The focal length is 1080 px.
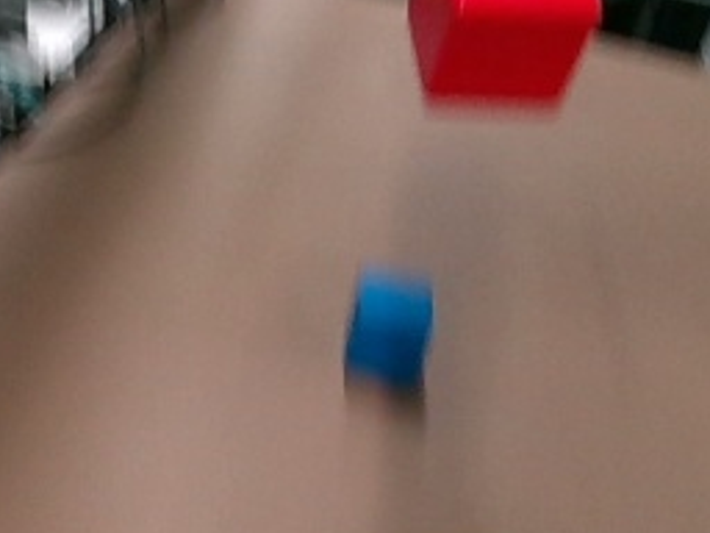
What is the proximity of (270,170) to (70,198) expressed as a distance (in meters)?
0.187

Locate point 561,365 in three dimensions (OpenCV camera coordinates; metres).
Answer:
(0.142, 0.068, 0.792)

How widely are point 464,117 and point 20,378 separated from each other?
0.607 meters

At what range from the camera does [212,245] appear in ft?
2.672

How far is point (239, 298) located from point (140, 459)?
0.595ft

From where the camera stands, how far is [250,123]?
1.004 m

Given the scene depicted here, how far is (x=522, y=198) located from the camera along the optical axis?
99.6 cm

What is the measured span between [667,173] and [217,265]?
51.9 cm

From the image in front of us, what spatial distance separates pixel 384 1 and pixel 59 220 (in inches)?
28.10

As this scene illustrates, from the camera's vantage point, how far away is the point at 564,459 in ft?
2.314

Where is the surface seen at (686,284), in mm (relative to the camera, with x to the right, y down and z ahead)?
(267, 13, 930)

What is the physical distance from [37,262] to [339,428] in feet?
0.808

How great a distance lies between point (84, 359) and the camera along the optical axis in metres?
0.672

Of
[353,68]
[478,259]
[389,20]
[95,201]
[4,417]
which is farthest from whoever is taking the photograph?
[389,20]

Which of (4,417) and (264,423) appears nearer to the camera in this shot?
(4,417)

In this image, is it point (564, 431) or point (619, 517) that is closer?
point (619, 517)

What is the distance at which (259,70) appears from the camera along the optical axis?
111.0 centimetres

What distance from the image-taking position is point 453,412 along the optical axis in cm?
71.8

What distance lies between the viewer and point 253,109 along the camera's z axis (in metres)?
1.029

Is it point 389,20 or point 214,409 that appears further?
point 389,20

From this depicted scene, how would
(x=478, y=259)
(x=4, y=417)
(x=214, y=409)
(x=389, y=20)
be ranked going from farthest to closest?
1. (x=389, y=20)
2. (x=478, y=259)
3. (x=214, y=409)
4. (x=4, y=417)

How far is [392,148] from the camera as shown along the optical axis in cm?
102.3

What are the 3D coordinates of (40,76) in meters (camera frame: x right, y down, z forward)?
(-0.296, -0.178, 0.973)
